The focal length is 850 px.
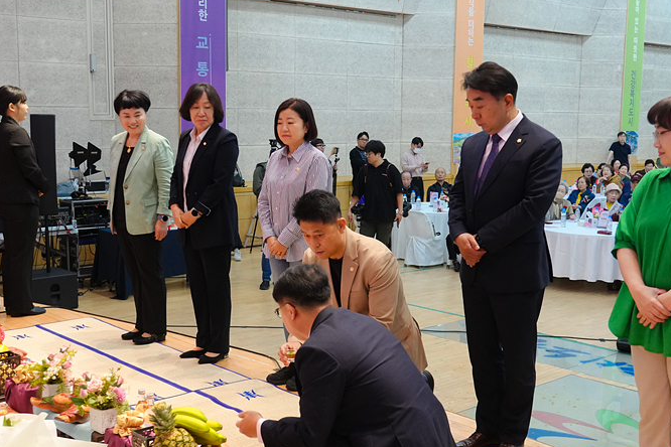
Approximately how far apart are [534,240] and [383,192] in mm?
5160

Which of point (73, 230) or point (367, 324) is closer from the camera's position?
point (367, 324)

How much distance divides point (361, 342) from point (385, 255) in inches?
38.2

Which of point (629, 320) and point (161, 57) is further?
point (161, 57)

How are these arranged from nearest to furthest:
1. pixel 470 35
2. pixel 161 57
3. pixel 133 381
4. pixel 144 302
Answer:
1. pixel 133 381
2. pixel 144 302
3. pixel 161 57
4. pixel 470 35

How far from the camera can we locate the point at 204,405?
3836 mm

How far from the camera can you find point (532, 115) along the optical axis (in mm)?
14991

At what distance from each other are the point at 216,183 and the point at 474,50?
9421 mm

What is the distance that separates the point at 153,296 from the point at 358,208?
392 centimetres

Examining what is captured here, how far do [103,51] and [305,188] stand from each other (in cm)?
621

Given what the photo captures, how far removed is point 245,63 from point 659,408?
9.03m

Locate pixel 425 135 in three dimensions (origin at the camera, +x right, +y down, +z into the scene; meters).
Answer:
(1.39, -1.35, 13.11)

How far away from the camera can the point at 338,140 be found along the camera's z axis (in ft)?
39.9

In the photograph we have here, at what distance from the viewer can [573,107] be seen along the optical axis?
15.9 metres

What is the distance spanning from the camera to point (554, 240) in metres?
8.37

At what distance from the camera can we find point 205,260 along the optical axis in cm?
468

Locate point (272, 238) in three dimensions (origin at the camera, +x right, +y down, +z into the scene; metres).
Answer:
(-0.32, 0.08, 4.35)

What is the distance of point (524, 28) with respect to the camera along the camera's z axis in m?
14.6

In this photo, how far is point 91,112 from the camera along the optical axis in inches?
380

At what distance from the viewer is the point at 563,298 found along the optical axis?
7857 millimetres

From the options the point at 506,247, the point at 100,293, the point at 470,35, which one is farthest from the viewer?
the point at 470,35

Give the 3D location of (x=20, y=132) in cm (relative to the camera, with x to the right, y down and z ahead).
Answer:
(-197, -57, 540)

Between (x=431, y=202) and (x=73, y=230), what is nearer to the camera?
(x=73, y=230)
